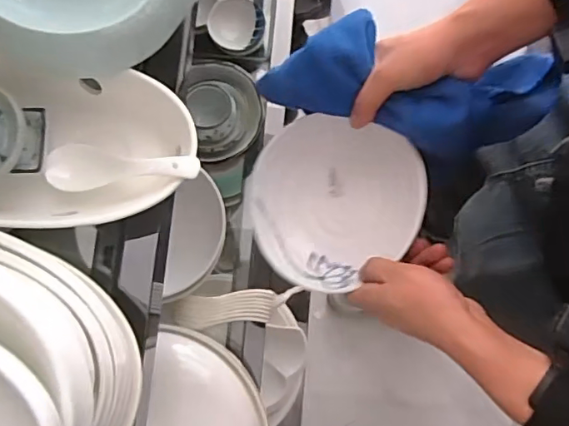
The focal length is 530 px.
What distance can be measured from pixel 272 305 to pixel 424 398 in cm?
82.0

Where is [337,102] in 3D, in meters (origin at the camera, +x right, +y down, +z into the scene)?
(0.051, -0.106, 0.511)

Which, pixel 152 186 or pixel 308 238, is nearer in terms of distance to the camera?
pixel 152 186

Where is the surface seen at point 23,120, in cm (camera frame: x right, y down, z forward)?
(-21.1, -7.5, 41.9)

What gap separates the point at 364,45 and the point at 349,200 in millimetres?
161

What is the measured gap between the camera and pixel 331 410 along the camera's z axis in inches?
53.62

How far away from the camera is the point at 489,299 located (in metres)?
0.596

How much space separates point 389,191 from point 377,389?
979mm

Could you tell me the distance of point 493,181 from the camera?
2.231 ft

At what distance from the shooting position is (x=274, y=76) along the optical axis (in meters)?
0.525

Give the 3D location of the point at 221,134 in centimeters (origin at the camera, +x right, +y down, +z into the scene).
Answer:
(-9.0, -11.2, 74.8)

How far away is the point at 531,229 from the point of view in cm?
57.6

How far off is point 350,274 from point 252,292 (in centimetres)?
25.9

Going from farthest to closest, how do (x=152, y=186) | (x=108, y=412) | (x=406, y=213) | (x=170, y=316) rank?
(x=170, y=316), (x=406, y=213), (x=152, y=186), (x=108, y=412)

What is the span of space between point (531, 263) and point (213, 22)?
1.807ft

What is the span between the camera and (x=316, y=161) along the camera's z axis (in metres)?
0.566

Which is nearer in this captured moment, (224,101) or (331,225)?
(331,225)

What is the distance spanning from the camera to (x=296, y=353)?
3.523 ft

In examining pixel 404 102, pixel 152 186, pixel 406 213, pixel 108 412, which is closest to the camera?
pixel 108 412

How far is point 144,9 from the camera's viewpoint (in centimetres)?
38.9

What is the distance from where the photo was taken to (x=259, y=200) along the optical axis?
1.844 ft

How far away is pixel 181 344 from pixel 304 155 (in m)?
0.282

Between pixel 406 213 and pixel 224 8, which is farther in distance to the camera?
pixel 224 8
